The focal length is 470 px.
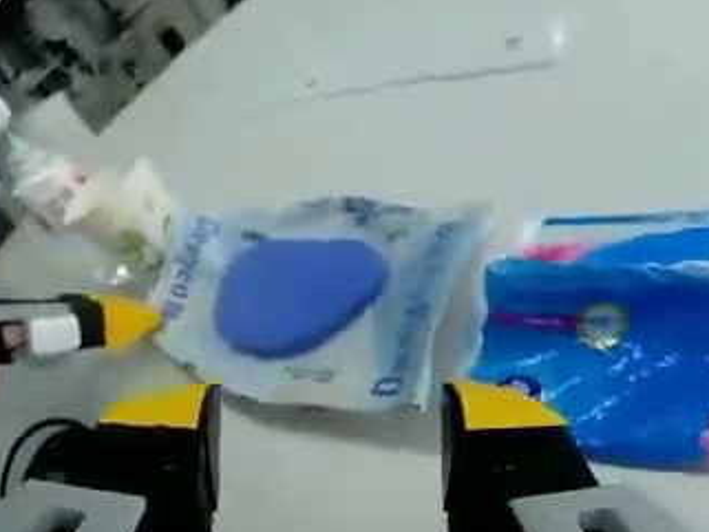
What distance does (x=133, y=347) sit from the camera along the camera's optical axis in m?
0.293

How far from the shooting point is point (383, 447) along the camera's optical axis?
0.184 m

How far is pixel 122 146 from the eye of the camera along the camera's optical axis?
60.8cm

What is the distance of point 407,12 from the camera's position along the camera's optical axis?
1.535 feet

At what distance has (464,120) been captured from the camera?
11.67 inches

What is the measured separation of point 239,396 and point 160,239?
0.134 meters

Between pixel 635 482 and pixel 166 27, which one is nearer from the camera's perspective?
pixel 635 482

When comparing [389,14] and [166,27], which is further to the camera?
[166,27]

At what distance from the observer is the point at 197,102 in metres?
0.577

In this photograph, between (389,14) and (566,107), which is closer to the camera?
(566,107)

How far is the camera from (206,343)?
252mm

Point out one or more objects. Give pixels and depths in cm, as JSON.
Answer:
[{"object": "blue tissue pack", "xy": [648, 334], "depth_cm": 14.9}]

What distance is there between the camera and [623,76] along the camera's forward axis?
24.9 cm

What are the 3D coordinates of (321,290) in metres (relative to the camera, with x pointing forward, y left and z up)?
(0.232, 0.016, -0.012)

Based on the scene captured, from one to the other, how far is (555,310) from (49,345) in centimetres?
24.3

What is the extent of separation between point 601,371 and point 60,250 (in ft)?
1.746

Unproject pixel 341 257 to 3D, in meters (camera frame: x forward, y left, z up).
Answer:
(0.242, 0.007, 0.005)

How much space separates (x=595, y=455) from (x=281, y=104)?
0.410m
